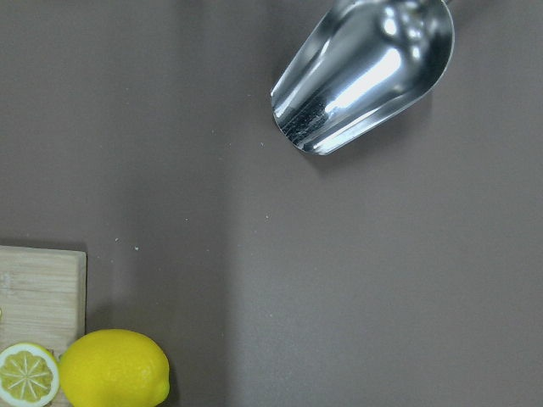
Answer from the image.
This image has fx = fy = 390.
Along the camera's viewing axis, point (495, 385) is 13.5 inches out.
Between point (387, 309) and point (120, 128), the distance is 11.1 inches.
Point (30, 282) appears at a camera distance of 13.3 inches.
